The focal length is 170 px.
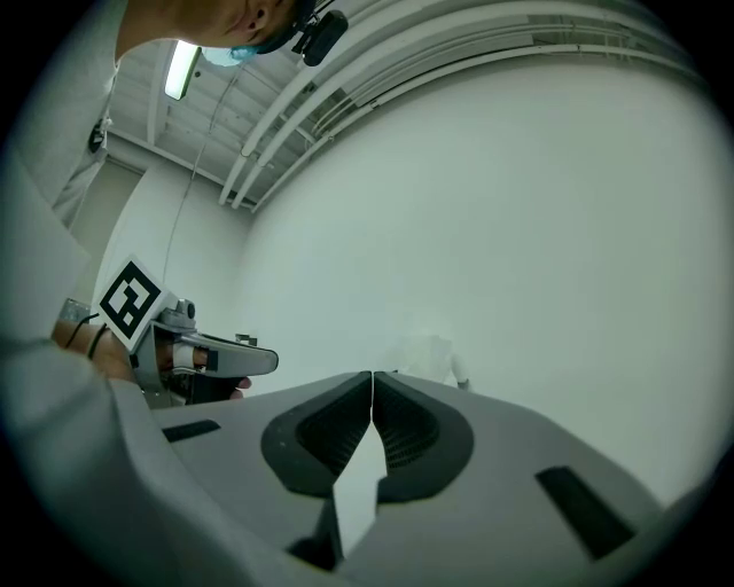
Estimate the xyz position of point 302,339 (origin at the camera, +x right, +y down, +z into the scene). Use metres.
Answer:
(-0.277, 0.214, 0.668)

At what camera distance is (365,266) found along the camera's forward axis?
0.567m

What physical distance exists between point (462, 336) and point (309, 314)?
1.841 ft

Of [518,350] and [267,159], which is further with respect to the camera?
[267,159]

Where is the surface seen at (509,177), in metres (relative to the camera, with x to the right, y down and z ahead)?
(0.383, -0.304, 0.349)

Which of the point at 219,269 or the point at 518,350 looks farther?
the point at 219,269

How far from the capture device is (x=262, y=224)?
5.032 ft

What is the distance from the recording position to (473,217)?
39.6 cm

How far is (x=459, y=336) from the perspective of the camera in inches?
13.88

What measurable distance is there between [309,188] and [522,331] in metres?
1.300

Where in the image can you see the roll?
[431, 351]

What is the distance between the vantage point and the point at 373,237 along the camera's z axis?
1.901ft

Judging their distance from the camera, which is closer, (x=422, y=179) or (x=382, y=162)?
(x=422, y=179)

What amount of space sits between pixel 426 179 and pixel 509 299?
0.451 metres

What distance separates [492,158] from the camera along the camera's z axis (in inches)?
15.17

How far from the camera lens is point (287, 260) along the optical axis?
3.047 feet

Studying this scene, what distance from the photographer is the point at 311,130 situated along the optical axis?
102.5 centimetres

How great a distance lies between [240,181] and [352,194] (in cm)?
182.0
